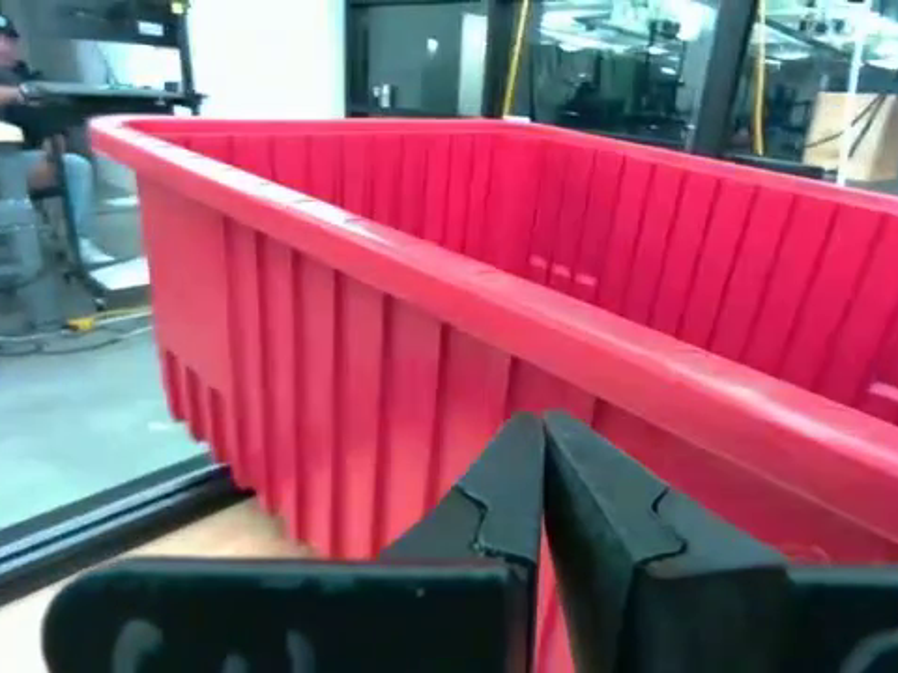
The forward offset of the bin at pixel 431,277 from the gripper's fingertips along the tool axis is 3.4 in.
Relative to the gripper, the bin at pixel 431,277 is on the left.
